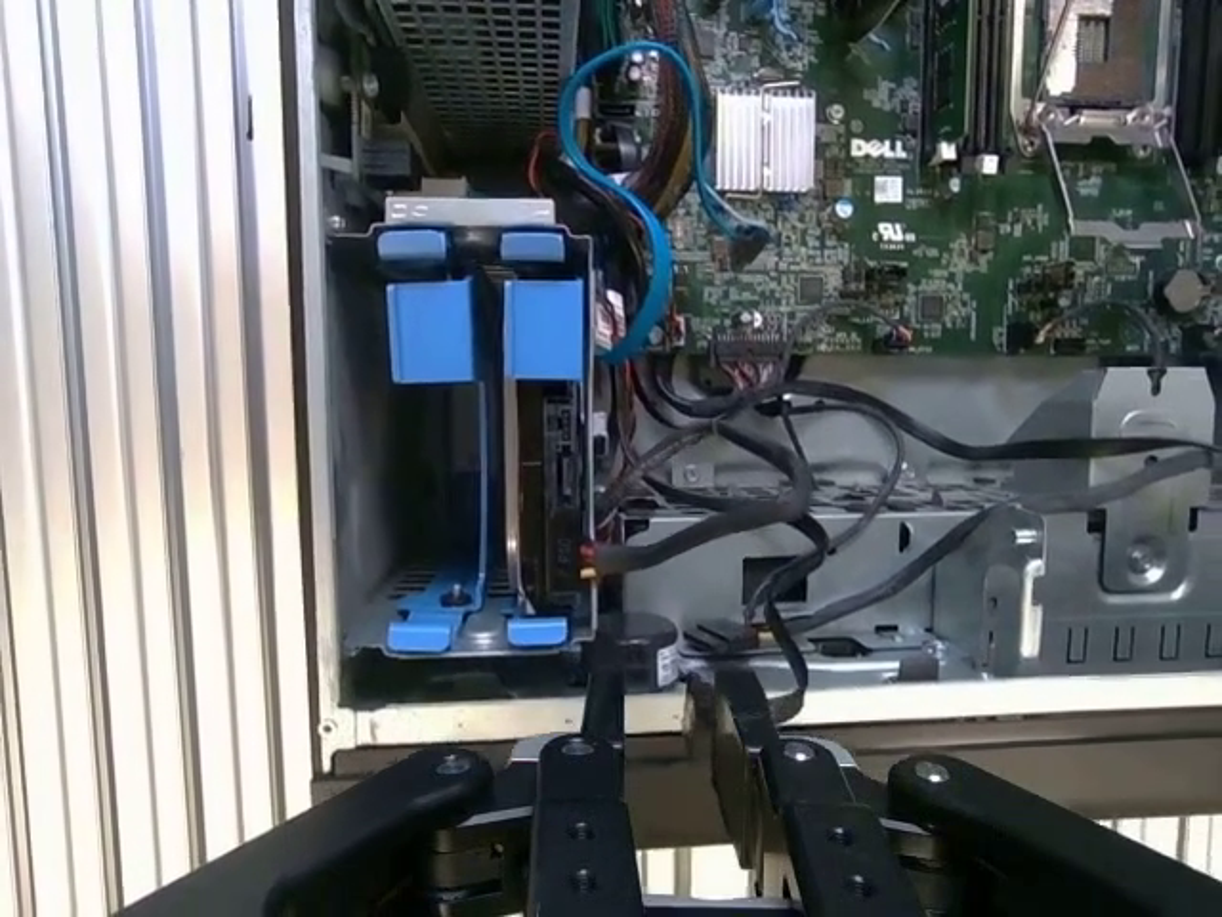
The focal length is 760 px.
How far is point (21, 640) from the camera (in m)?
0.351
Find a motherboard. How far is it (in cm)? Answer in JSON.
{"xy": [978, 211], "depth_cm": 34.4}
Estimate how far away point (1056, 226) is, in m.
0.348
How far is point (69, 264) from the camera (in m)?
0.335
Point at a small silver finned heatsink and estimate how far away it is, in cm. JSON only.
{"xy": [766, 128], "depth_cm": 32.5}
